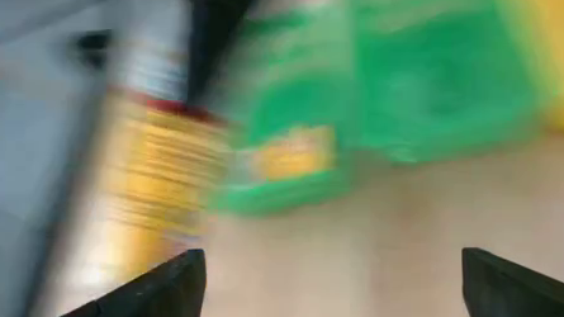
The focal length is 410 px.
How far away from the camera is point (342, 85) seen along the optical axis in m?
0.34

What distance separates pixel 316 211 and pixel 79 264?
229 millimetres

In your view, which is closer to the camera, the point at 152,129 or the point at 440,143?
the point at 152,129

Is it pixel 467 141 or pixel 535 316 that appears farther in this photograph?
pixel 467 141

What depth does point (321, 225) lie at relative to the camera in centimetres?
28.8

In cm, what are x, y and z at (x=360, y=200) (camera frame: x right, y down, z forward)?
(5.5, 3.0, 28.4)

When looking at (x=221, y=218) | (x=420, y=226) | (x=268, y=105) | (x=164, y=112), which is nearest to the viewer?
(x=164, y=112)

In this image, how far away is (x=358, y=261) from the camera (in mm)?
265

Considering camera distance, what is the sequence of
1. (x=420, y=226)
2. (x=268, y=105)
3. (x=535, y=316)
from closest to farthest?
(x=535, y=316), (x=420, y=226), (x=268, y=105)

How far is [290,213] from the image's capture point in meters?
0.30

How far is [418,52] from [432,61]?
1.5 cm

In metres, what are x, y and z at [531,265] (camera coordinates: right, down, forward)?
(0.141, 0.061, 0.223)

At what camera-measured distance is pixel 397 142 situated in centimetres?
27.3

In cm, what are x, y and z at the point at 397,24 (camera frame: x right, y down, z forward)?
(9.6, -11.0, 34.6)

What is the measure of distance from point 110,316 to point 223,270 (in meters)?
0.24

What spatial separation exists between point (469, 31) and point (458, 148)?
9.8 centimetres

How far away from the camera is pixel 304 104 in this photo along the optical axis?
34.9 cm

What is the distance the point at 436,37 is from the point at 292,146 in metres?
0.15

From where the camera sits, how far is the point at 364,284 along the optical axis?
0.842 feet

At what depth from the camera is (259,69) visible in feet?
1.25

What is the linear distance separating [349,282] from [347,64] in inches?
7.13

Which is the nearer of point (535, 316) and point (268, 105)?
point (535, 316)

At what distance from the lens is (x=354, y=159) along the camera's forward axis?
0.30 metres
